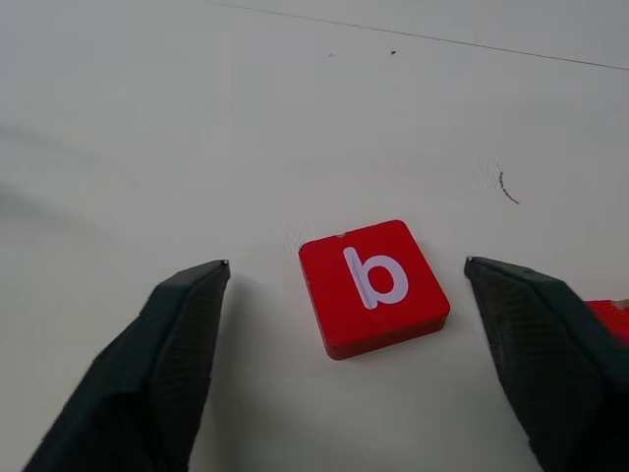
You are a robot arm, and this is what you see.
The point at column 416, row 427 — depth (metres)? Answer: 0.096m
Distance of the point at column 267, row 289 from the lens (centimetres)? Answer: 12.1cm
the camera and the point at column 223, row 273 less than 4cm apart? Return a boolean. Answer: False
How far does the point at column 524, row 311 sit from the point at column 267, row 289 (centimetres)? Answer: 7.2cm
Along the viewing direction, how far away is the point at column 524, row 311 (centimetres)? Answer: 7.5cm
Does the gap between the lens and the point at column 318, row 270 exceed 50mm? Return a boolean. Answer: True
